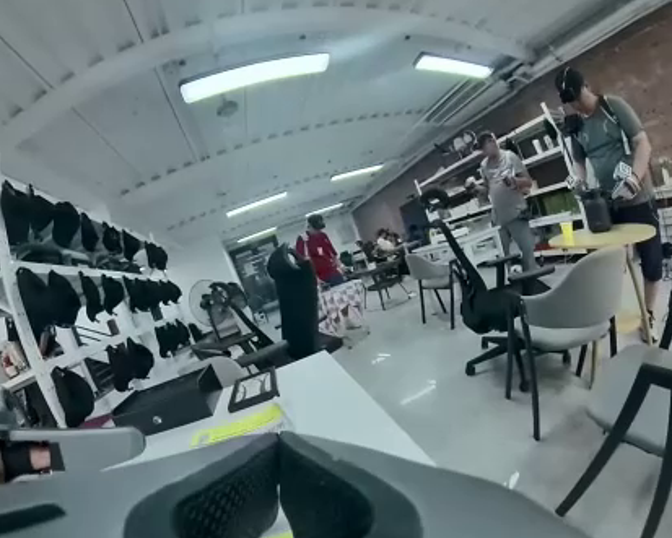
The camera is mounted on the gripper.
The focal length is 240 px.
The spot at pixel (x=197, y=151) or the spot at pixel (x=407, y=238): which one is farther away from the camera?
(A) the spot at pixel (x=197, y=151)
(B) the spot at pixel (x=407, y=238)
(B) the spot at pixel (x=407, y=238)

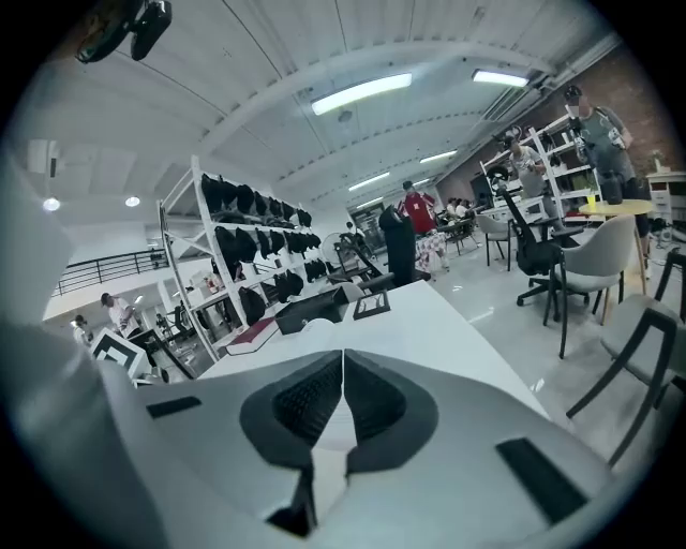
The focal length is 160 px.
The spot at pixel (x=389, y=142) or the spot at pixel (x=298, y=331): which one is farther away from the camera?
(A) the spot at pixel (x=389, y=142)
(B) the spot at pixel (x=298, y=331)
(A) the spot at pixel (x=389, y=142)

